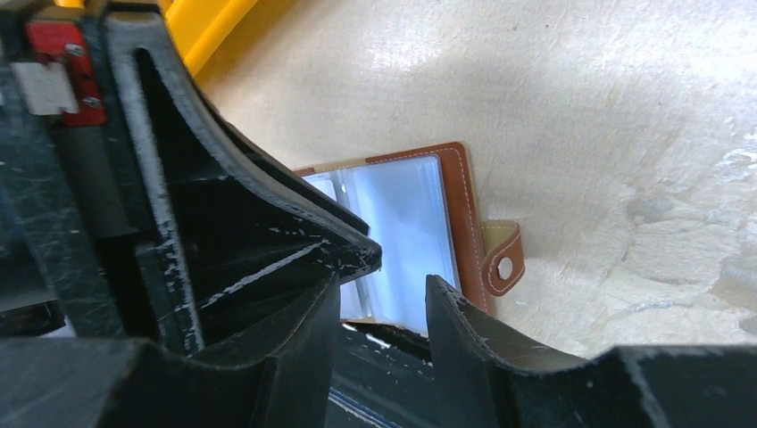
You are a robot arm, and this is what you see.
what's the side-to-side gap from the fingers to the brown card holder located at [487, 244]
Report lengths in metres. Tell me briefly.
0.053 meters right, roughly.

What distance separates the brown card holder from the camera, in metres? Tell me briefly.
I'd say 0.195 meters.

